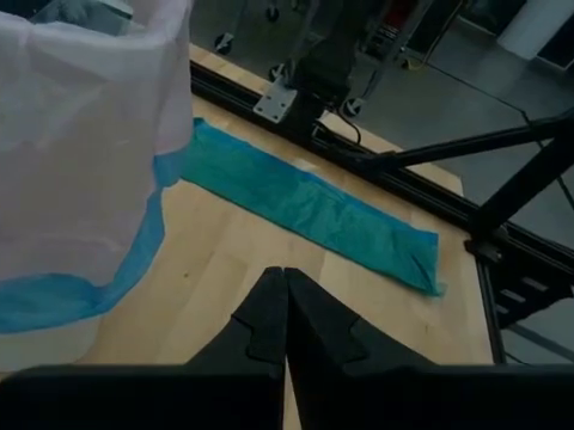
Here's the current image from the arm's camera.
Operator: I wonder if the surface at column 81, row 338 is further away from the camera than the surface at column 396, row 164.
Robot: no
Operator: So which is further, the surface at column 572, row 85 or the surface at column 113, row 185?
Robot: the surface at column 572, row 85
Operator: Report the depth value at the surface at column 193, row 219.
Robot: 46.7 centimetres
